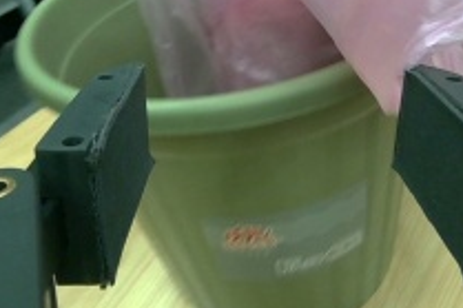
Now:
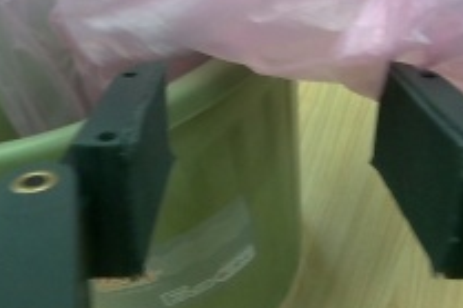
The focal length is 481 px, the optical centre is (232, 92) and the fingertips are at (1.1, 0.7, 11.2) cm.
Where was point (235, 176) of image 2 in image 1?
[365, 158]
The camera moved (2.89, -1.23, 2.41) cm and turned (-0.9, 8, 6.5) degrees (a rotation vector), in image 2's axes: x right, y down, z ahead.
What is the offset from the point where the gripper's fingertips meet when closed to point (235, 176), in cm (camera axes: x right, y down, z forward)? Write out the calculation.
In image 1: (365, 158)
Lens distortion: small
Corrected for the turn = (365, 158) rotated by (0.9, -8, -6.5) degrees = (301, 137)
Disparity in x = 301 - 235 = 66 px
Pixels from centre = 301 - 232 = 69 px
Depth = (focal length * move right - pixels from centre * move ahead) / disparity = (481 * 2.89 - 69 * 2.41) / 66 = (1390.09 - 166.29) / 66 = 1223.8 / 66 = 18.5 cm
Right of the camera = (x - centre x) * depth / focal length = (235 - 232) * 18.5 / 481 = 0.1 cm
Down from the camera = (y - centre y) * depth / focal length = (176 - 92) * 18.5 / 481 = 3.2 cm
Offset = (right, down, depth) - fingertips = (0.1, 3.2, 18.5) - (1.1, 0.7, 11.2) = (-1.0, 2.5, 7.3) cm
Between the fingers? no
